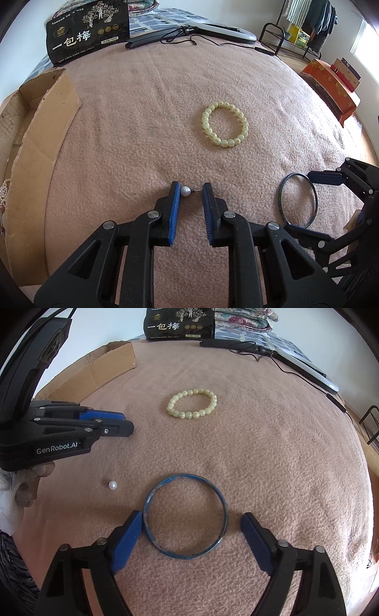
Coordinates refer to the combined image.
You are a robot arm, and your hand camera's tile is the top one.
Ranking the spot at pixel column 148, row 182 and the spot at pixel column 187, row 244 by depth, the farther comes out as the spot at pixel column 148, row 182.
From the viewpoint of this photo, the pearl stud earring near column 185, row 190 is 4.6 in away.
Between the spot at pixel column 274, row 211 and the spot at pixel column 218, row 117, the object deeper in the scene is the spot at pixel column 218, row 117.
